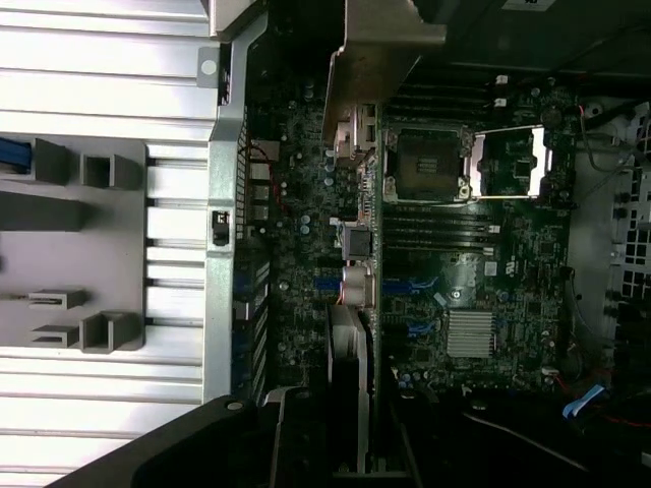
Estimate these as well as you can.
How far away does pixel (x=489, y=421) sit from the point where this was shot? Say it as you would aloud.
Four inches.
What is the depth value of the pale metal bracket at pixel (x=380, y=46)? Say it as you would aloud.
Four inches.
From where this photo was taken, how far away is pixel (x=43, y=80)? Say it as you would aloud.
Fifteen inches.
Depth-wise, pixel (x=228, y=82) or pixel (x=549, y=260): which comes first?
Pixel (x=228, y=82).
